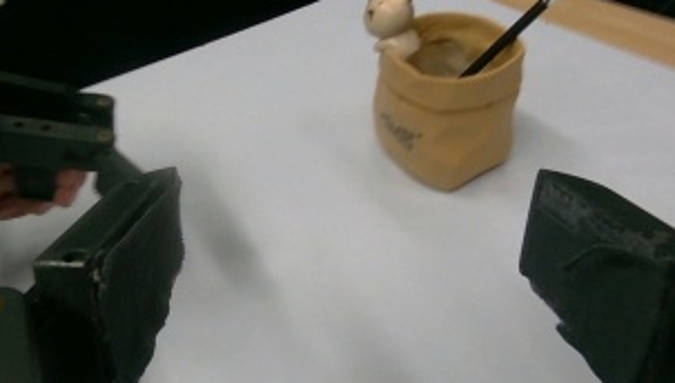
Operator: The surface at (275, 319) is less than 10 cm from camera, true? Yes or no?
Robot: No
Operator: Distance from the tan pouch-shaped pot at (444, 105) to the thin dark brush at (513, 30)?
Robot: Roughly 5.5 cm
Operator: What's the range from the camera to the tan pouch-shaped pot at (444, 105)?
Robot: Roughly 24.3 cm
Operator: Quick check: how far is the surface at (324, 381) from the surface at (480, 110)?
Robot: Roughly 15.0 cm
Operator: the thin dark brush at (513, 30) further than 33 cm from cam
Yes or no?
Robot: No
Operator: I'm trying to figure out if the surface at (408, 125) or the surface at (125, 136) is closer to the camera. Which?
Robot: The surface at (408, 125)
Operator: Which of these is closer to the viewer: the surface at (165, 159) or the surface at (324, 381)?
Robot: The surface at (324, 381)
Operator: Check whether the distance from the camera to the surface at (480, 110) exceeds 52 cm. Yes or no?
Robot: No
